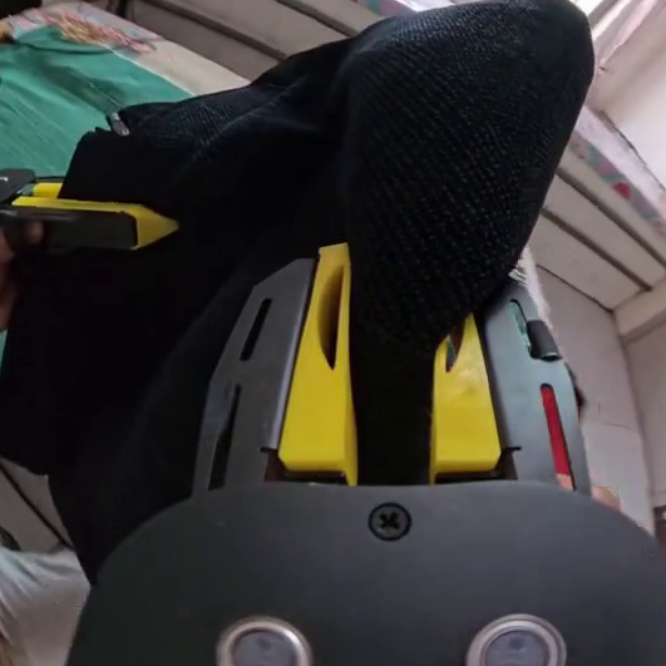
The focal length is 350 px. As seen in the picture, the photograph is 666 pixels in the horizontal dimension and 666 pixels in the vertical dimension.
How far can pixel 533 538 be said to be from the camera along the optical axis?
44 millimetres

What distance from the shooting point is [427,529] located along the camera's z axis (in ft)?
0.161

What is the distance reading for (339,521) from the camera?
5.2 cm

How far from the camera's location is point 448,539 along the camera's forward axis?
0.048 m

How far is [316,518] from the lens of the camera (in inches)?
2.10
